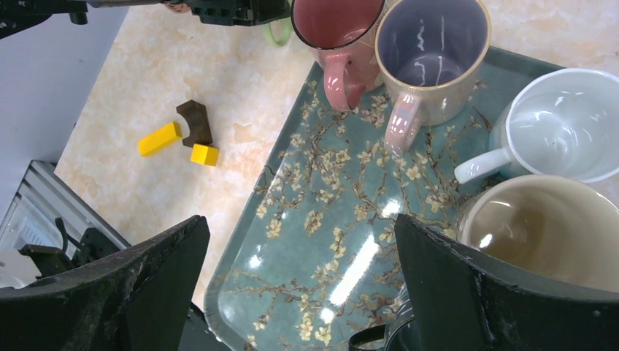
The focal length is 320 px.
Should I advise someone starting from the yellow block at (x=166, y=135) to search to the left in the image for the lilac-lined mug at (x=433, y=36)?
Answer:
No.
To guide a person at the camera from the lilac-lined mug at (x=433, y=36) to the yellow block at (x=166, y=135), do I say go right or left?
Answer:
Left.
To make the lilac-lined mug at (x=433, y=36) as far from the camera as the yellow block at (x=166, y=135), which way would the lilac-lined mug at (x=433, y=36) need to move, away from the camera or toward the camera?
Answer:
Away from the camera.
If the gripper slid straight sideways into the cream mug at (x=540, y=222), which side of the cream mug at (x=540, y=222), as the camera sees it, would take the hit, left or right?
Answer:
Left.
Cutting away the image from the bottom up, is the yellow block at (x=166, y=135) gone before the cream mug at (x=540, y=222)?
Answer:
No.
